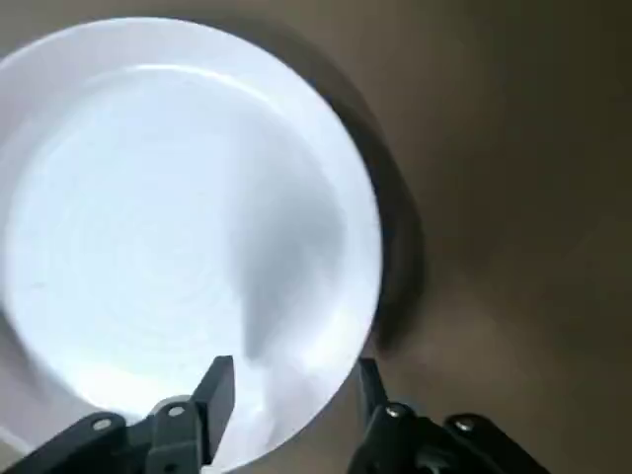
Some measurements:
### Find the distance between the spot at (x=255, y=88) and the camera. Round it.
about 16 centimetres

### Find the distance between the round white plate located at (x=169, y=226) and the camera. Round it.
about 16 centimetres

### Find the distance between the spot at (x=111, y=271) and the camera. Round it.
about 16 centimetres

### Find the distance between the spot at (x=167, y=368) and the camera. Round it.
about 17 centimetres

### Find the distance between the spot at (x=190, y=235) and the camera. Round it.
about 16 centimetres

